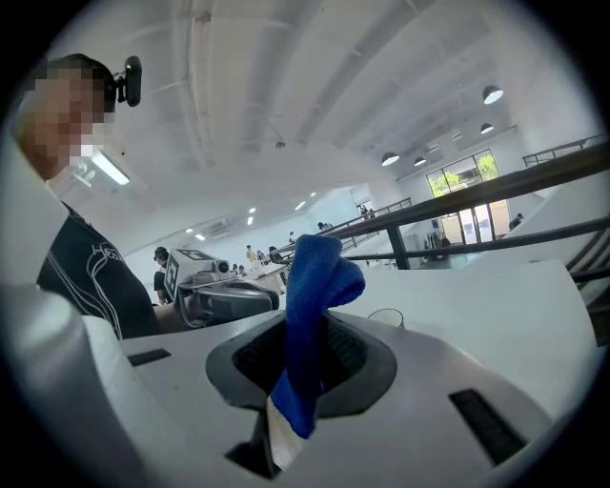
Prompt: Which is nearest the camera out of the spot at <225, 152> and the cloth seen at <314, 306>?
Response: The cloth seen at <314, 306>

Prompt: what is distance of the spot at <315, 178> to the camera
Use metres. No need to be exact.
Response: Roughly 4.3 meters

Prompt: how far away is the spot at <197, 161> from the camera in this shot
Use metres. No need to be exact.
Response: Roughly 2.5 meters

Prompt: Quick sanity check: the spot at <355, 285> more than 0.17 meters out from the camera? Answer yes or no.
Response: No

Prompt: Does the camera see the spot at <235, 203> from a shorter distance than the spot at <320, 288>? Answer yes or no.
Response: No

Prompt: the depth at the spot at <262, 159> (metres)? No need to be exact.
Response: Roughly 3.5 meters

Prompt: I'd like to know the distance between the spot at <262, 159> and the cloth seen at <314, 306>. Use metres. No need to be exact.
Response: Roughly 4.2 meters

